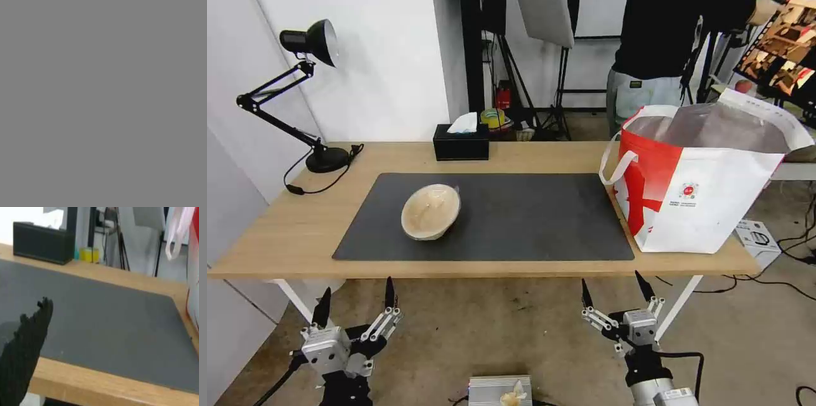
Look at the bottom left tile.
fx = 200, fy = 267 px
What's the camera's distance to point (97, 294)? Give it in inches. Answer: 22.1 inches
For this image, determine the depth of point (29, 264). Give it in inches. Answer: 28.2 inches
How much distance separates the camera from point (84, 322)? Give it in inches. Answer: 16.6 inches
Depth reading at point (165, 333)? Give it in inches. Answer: 16.7 inches
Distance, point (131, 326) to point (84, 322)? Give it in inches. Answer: 4.0 inches
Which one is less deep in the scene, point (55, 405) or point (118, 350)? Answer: Point (118, 350)
